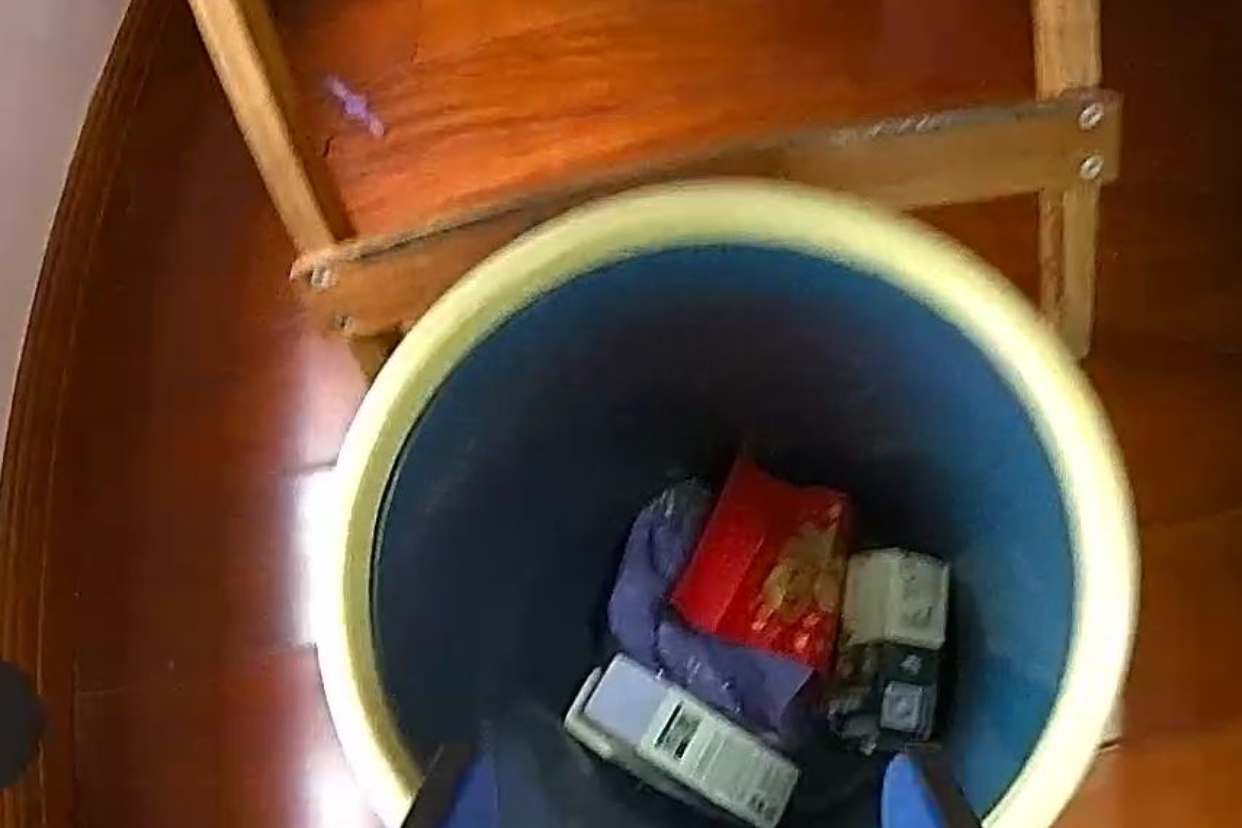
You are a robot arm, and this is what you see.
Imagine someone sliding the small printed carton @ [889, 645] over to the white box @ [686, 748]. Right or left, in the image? Left.
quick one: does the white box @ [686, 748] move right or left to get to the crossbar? Right.
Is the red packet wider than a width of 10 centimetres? No.
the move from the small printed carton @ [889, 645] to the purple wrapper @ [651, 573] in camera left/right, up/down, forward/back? 11.0 centimetres left, 3.0 centimetres up, 6.1 centimetres forward.
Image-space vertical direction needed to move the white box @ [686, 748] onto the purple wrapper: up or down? Up.
